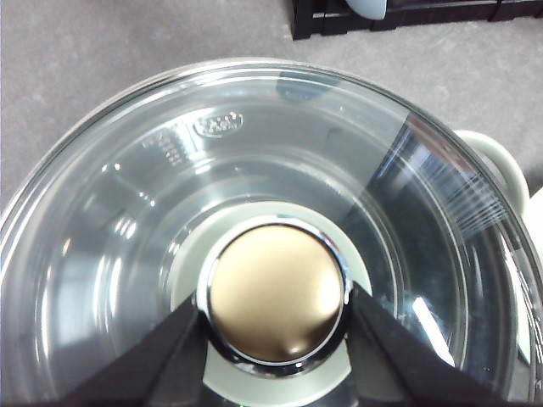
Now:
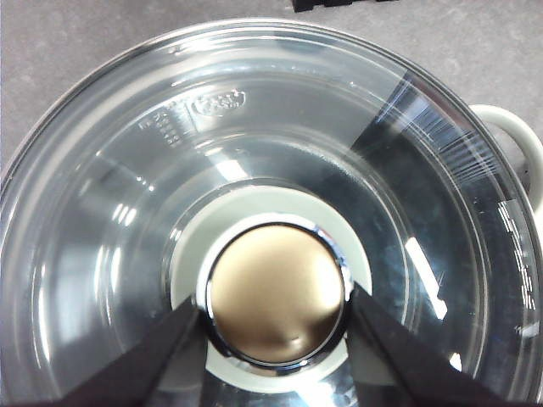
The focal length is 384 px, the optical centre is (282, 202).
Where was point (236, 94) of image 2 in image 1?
[234, 117]
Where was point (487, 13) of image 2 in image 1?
[475, 44]
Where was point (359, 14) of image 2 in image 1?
[353, 43]
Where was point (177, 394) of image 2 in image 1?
on the gripper
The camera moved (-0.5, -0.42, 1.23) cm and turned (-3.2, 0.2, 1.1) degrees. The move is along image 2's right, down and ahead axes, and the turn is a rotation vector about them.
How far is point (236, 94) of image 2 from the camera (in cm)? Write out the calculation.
Same point in image 1: (234, 117)
Lens distortion: small
Without the rotation = (234, 117) rotated by (3.2, -0.2, -1.1) degrees = (230, 95)
Disparity in x = 230 - 236 = -6 px, too small to triangulate
Depth: about 19.3 cm
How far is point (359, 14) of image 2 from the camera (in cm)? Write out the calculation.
Same point in image 1: (353, 43)
Lens distortion: small
Without the rotation = (353, 43) rotated by (3.2, -0.2, -1.1) degrees = (350, 16)
Disparity in x = 350 - 359 = -9 px, too small to triangulate
Depth: about 33.8 cm
